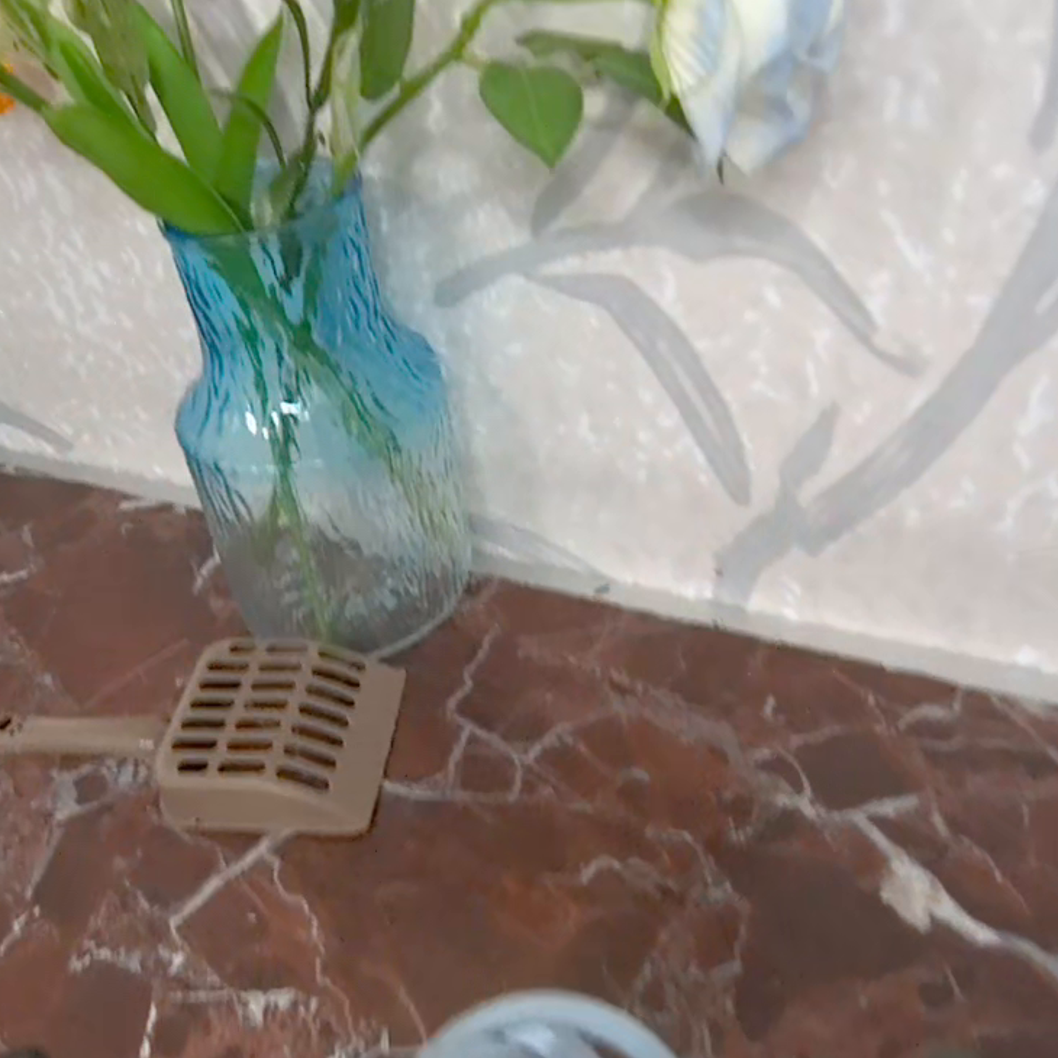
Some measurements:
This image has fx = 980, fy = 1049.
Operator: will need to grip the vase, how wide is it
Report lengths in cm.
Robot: 12
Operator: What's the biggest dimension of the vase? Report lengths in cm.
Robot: 18
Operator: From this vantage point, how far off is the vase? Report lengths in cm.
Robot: 42
